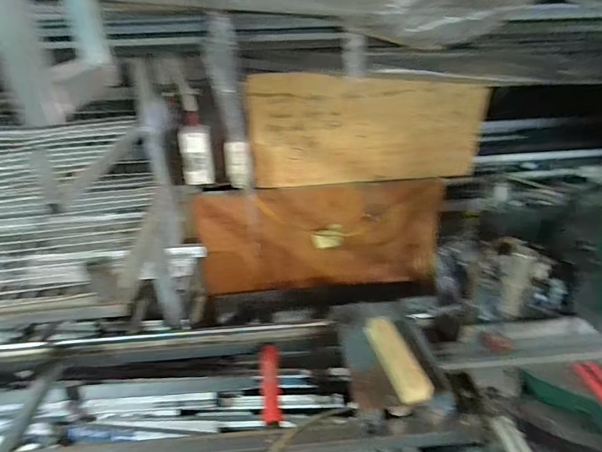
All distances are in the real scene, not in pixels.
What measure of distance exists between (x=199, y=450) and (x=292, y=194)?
69.9 centimetres

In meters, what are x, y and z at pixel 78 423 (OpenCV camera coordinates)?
(-0.572, 0.508, 0.982)

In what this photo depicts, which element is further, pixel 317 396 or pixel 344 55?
pixel 317 396

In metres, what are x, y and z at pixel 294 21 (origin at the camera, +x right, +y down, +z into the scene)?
(-0.011, -0.361, 0.691)

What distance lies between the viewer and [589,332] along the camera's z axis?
0.945 metres

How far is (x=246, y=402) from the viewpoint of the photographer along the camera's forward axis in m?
1.036

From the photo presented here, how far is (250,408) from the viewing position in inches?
40.11

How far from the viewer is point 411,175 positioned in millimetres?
1154

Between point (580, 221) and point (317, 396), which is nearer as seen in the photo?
point (580, 221)

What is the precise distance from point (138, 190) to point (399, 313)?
2.405 feet

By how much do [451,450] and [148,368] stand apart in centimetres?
78.9

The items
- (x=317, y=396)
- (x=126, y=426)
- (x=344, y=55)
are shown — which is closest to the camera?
(x=344, y=55)

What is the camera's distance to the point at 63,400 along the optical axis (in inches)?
38.44

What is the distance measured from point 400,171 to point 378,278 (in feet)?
1.477

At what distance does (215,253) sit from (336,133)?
0.543 meters

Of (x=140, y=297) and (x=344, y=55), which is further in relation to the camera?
(x=140, y=297)

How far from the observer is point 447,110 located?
107.0 cm

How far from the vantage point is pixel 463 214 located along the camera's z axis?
4.157ft

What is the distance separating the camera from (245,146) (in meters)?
1.037

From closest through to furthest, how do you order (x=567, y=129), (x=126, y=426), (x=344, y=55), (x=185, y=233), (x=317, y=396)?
(x=344, y=55), (x=126, y=426), (x=317, y=396), (x=185, y=233), (x=567, y=129)

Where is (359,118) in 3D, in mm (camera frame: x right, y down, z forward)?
(151, -282, 1035)

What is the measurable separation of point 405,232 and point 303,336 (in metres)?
0.500

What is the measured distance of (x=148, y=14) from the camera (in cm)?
60.4
